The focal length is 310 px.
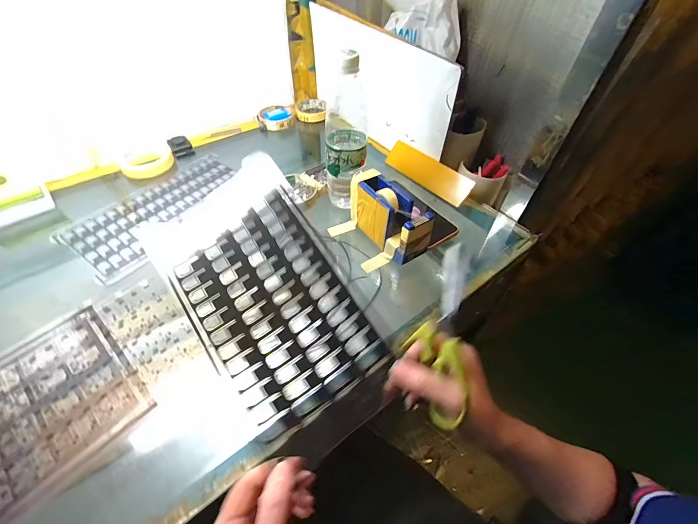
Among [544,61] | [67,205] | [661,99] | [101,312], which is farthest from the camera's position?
[67,205]

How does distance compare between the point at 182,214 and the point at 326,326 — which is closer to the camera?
the point at 326,326

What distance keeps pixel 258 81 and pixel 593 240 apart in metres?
1.026

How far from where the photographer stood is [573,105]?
40.4 centimetres

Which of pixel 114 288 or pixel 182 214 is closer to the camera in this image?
pixel 114 288

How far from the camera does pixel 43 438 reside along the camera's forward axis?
0.306 metres

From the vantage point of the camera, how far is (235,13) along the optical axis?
0.683 meters

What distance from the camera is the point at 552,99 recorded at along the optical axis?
0.447 metres

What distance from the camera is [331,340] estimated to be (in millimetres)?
308

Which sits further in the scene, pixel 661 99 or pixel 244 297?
pixel 661 99

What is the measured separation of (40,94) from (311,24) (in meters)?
0.561

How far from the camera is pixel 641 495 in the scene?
294 mm

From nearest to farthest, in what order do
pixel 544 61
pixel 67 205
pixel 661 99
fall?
pixel 544 61 < pixel 661 99 < pixel 67 205

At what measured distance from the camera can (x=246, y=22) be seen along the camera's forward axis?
2.281 feet

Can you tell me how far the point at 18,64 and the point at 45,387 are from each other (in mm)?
610

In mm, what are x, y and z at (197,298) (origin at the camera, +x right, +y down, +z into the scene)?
(-156, 38, 321)

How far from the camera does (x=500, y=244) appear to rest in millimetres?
540

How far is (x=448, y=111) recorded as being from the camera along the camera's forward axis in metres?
0.510

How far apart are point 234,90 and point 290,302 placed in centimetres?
69.2

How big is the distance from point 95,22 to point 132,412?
2.413 ft

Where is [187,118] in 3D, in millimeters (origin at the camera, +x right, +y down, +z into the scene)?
(-395, -351, 766)

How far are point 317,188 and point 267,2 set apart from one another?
459 mm

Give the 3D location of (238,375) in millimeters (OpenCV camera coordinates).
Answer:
(-103, 107, 294)
